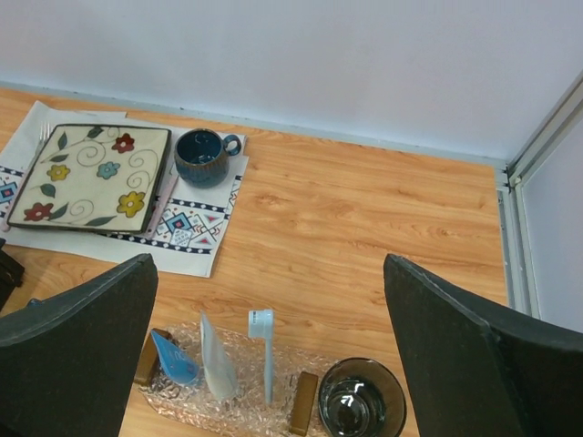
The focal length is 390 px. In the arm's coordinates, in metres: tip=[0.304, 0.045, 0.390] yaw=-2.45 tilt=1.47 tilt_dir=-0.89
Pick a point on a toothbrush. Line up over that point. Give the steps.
Toothbrush: pixel (260, 318)
Where the gripper would land: (265, 409)
Error right in the picture ≈ -0.003 m
Error up in the picture ≈ 0.044 m
Picture right, in the arm's axes = (cos(yaw), sin(yaw)) = (cos(-2.45), sin(-2.45)) = (-0.770, -0.638)
Picture up, in the arm's axes = (-sin(yaw), cos(yaw)) = (0.638, -0.770)
Move = error right × picture right + error up × picture up = -0.003 × (-0.770, -0.638) + 0.044 × (0.638, -0.770) = (0.030, -0.032) m
Target = tip + move = (0.304, 0.045) + (0.030, -0.032) = (0.334, 0.013) m
Distance to move = √(0.030² + (-0.032)²) = 0.044 m
Lined up before the move (within 0.02 m)? 0.044 ≥ 0.02, so no
